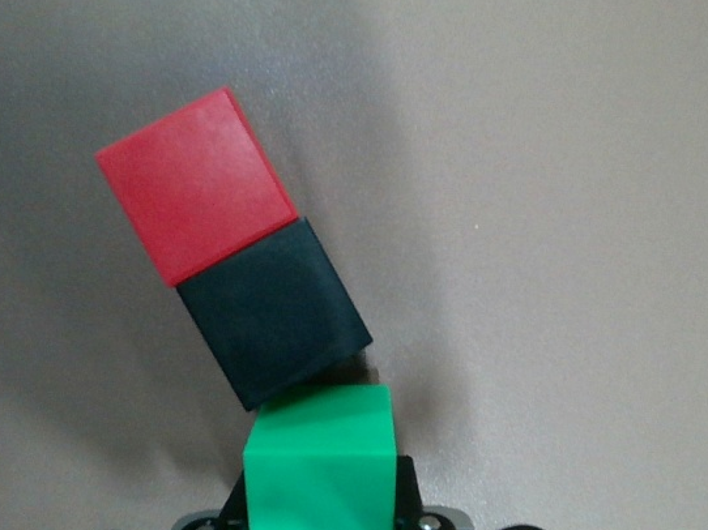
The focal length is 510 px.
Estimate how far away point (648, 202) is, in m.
0.162
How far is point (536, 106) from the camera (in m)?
0.158
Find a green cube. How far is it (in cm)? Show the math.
Position in the image: (320, 454)
Edge pixels: (246, 478), (395, 478)
Apparent size = 395 − 246 = 149 px
Actual size ≈ 3.3 cm
Depth = focal length × actual size ÷ apparent size = 510 × 3.3 ÷ 149 = 11.3 cm
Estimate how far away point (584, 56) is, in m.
0.159
